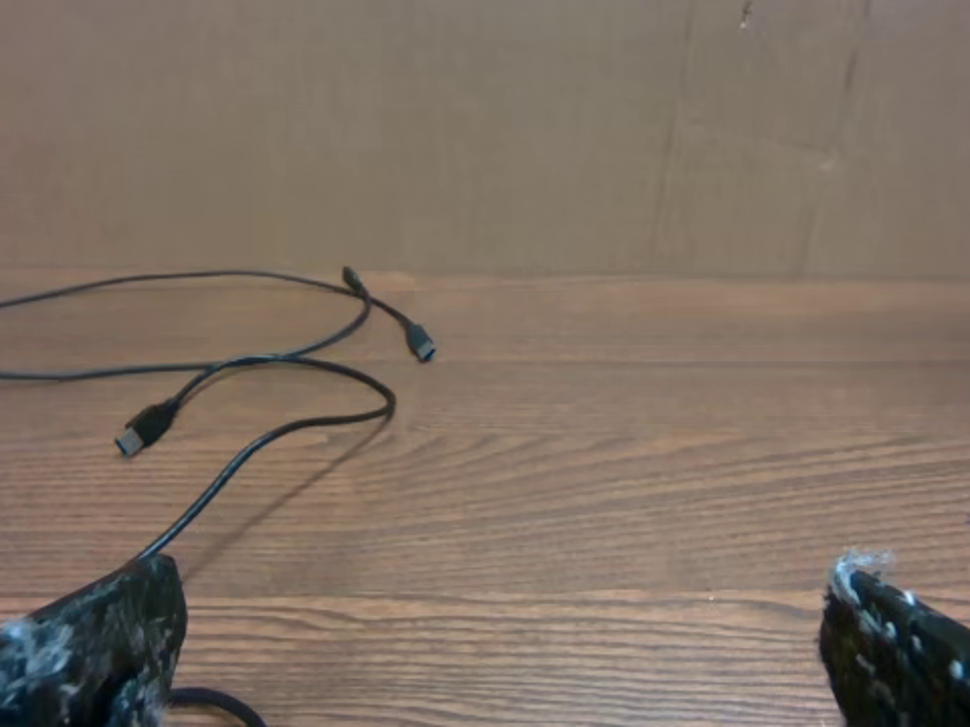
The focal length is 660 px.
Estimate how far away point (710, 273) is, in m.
0.631
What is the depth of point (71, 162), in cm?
55.4
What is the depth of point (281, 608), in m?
0.288
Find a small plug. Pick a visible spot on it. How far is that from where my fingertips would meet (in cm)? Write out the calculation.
Where the fingertips would meet: at (506, 596), depth ≈ 9.5 cm
Small plug: at (150, 425), depth ≈ 38.7 cm
Ahead = object depth - fingertip depth = 38.7 - 9.5 = 29.2 cm
Right of the fingertips ≈ -21.4 cm
Down from the fingertips ≈ 0.2 cm
Straight-line distance = √(ahead² + right² + down²) = √(29.2² + (-21.4)² + 0.2²) = 36.2 cm
